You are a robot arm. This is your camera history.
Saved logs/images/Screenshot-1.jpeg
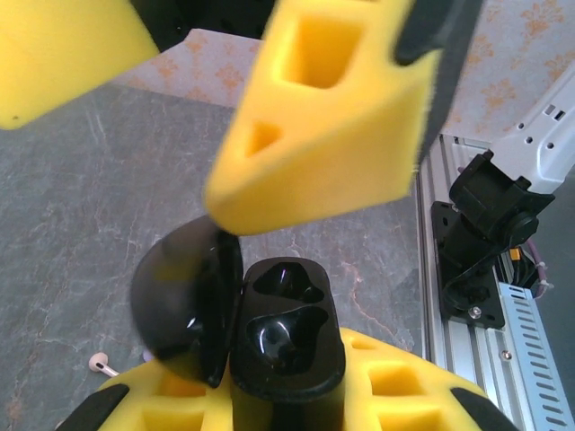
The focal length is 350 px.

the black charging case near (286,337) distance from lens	7 cm.
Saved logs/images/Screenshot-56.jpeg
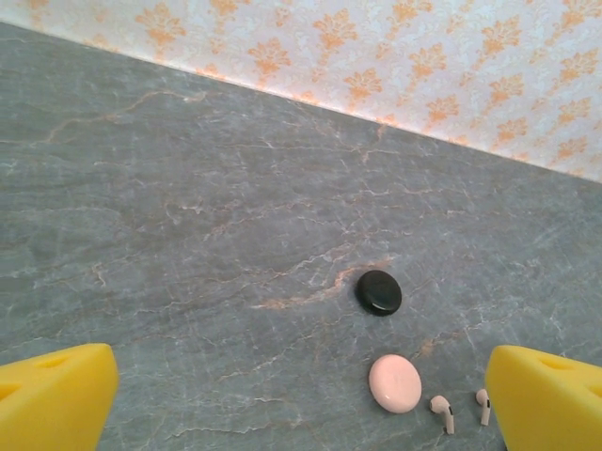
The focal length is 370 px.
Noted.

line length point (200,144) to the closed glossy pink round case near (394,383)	32 cm.
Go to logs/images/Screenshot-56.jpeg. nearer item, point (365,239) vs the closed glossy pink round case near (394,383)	The closed glossy pink round case near (394,383).
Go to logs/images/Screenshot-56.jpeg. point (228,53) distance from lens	49 cm.
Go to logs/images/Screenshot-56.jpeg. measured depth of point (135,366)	28 cm.
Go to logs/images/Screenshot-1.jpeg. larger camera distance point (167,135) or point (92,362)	Point (167,135).
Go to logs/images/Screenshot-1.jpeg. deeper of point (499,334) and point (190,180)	Point (190,180).
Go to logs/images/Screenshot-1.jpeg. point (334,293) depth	41 cm.
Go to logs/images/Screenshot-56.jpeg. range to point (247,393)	30 cm.
